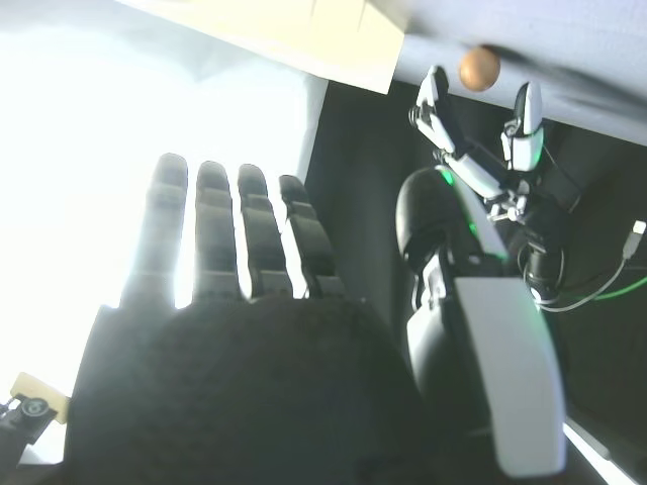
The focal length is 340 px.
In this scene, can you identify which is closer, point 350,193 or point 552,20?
point 552,20

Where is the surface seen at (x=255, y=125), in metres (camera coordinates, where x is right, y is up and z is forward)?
(-0.185, 0.331, 0.788)

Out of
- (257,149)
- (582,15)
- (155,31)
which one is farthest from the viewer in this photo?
(257,149)

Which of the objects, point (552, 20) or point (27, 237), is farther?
point (27, 237)

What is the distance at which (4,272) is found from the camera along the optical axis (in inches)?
22.16

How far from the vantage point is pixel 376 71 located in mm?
415

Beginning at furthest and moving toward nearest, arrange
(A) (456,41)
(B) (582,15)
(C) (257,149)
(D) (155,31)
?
(C) (257,149)
(D) (155,31)
(A) (456,41)
(B) (582,15)

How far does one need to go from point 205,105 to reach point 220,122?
48mm

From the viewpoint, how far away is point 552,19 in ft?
0.80

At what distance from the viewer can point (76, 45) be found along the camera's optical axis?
0.50 metres

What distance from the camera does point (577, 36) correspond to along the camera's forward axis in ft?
0.84

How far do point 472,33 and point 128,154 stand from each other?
595 millimetres

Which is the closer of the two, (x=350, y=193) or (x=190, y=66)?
(x=190, y=66)

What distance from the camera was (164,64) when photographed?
0.59 metres

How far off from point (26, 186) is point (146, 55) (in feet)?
0.97

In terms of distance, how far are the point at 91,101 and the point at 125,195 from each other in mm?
169

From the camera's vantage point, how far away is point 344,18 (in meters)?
0.33

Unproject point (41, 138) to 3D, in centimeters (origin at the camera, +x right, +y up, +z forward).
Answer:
(-46.8, 20.5, 52.1)

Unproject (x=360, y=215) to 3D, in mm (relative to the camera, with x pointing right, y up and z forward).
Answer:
(76, 147, 975)

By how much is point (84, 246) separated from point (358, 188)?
66.6 centimetres

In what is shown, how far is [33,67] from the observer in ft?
1.56

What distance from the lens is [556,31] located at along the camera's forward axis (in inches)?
10.32

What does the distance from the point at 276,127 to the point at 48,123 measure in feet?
1.51
